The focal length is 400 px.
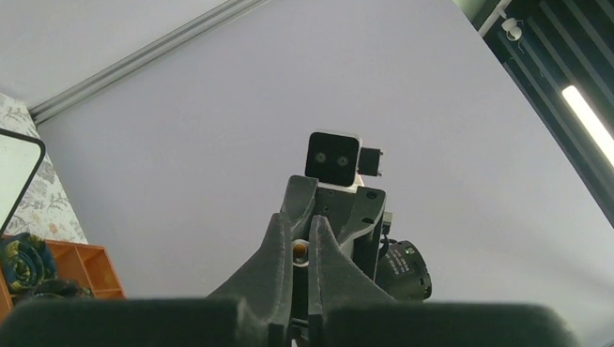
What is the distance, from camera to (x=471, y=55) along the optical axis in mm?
894

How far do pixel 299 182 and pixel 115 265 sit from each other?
715 mm

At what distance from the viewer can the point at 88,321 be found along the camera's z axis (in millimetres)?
33

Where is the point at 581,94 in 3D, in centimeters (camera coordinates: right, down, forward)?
(151.7, -43.8, 219.2)

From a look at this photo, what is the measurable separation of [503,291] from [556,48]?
1942 millimetres

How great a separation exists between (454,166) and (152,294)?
692mm

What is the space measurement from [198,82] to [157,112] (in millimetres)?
114

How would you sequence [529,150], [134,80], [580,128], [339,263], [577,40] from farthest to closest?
[580,128] > [577,40] > [134,80] > [529,150] > [339,263]

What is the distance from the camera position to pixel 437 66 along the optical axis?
0.895 metres

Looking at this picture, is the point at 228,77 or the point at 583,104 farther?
the point at 583,104

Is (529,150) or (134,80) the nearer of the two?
(529,150)

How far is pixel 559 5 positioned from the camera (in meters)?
2.043

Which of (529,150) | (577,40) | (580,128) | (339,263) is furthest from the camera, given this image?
(580,128)

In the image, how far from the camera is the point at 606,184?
238.5 centimetres

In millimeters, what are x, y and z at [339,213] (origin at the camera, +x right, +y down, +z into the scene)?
(23, 28, 288)

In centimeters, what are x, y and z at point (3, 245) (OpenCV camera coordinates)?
(-38.8, 9.2, 51.3)

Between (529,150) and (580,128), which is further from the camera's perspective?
(580,128)

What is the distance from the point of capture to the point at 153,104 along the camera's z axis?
3.016 feet

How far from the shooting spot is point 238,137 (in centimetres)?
89.7

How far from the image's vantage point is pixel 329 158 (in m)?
0.328

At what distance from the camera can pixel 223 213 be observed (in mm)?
869

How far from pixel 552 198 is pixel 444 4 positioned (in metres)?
0.492

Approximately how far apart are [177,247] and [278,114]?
35.9cm
